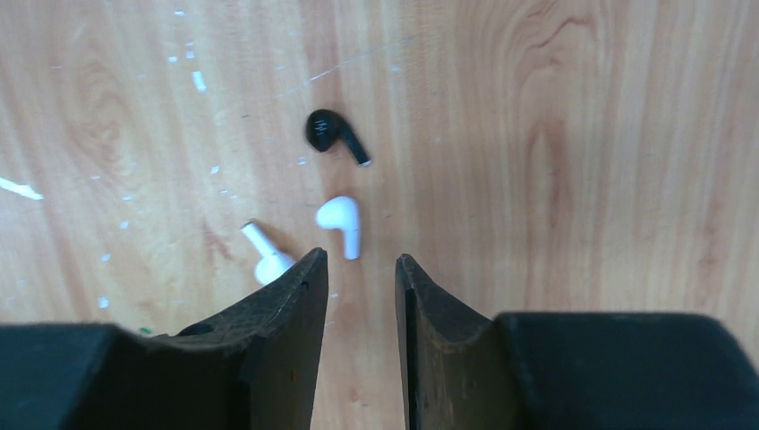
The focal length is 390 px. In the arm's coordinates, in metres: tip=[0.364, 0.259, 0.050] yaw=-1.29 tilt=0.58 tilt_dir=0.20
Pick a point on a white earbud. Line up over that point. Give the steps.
White earbud: at (338, 210)
Going straight down, the gripper lands at: (360, 231)
Error right in the image ≈ -0.009 m
Error up in the image ≈ 0.011 m
Image right, in the arm's axes = (cos(yaw), sin(yaw)) = (cos(-1.29), sin(-1.29)) = (0.277, -0.961)
Image up, in the arm's axes = (-sin(yaw), cos(yaw)) = (0.961, 0.277)
Move = error right · image right + error up · image up = -0.009 · (0.277, -0.961) + 0.011 · (0.961, 0.277) = (0.008, 0.012) m
New position = tip + move = (0.364, 0.259) + (0.008, 0.012) = (0.372, 0.271) m
Length of the move = √(0.008² + 0.012²) = 0.014 m
Lined up to begin with (within 0.02 m)? 0.014 < 0.02, so yes
